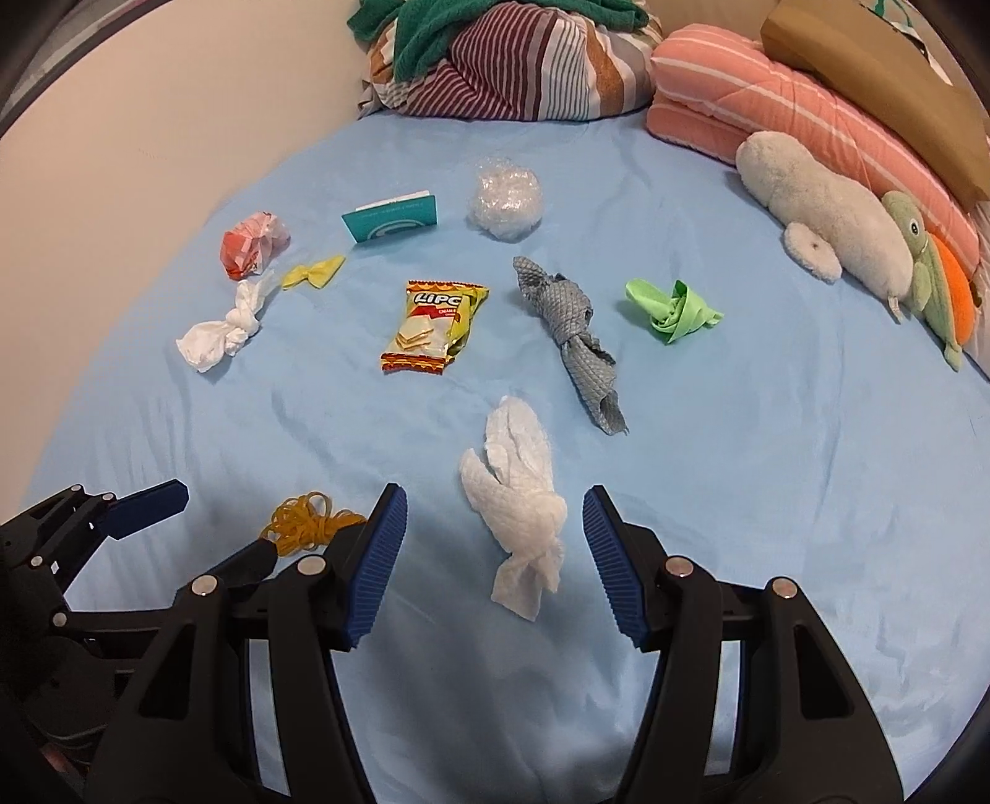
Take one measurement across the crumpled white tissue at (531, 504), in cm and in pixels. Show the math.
Real size ≈ 4.4 cm
Endpoints: (481, 518), (562, 497)
Apparent size = √((562 - 481)² + (518 - 497)²) = 84 px
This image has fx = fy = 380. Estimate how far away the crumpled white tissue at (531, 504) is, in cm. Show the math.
Depth = focal length · real size / apparent size = 380 · 4.4 / 84 = 19.9 cm
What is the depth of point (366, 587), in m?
0.08
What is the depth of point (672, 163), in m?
0.41
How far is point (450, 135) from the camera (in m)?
0.50
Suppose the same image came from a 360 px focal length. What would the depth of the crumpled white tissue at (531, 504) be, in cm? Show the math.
Depth = focal length · real size / apparent size = 360 · 4.4 / 84 = 18.9 cm
